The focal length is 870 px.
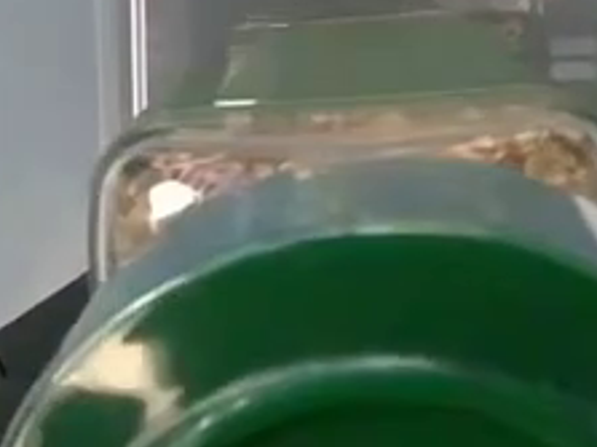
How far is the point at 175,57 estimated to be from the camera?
15.3cm

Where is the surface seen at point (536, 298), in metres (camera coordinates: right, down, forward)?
(0.012, 0.004, 0.046)

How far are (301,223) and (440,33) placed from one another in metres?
0.095

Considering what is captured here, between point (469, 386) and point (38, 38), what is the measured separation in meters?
0.129

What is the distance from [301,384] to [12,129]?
0.128 m

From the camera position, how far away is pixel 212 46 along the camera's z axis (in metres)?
0.151

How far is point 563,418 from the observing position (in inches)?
1.76

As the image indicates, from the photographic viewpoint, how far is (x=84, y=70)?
0.506 ft

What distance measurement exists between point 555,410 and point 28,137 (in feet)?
0.437

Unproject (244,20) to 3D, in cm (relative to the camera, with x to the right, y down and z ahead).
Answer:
(-1.0, -3.6, 15.0)

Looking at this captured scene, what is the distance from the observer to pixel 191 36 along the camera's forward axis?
0.495 ft

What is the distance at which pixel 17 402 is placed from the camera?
64mm

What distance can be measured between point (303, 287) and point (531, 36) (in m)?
0.116

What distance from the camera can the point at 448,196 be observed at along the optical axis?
0.052 metres

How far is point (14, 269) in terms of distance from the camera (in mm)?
168

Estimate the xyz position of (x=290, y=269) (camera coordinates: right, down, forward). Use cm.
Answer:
(0.0, 0.2, 4.6)

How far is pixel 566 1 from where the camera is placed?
0.147m
